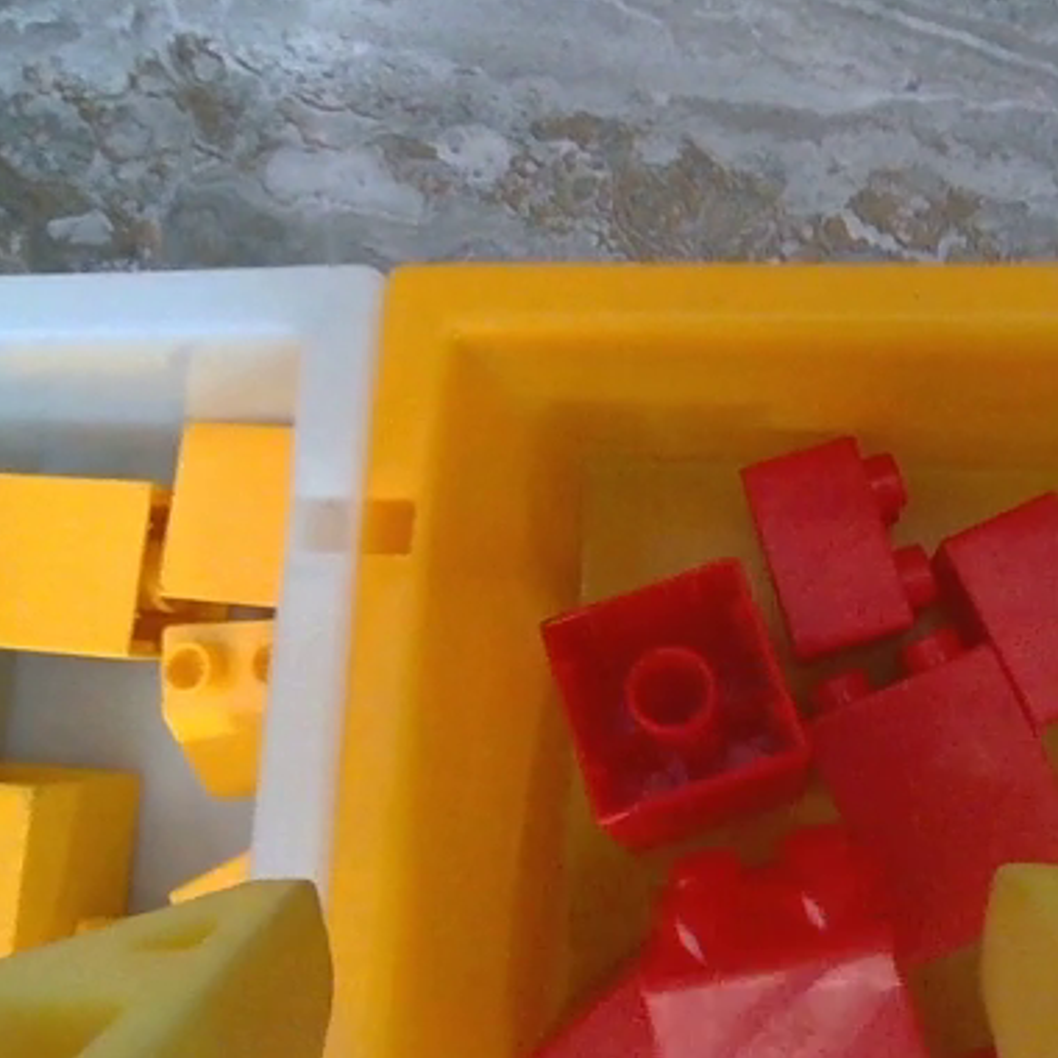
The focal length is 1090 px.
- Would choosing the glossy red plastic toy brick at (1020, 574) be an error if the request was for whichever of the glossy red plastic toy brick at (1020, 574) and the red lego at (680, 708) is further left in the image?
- Yes.
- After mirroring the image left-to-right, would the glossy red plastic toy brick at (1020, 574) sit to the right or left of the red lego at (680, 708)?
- Left.
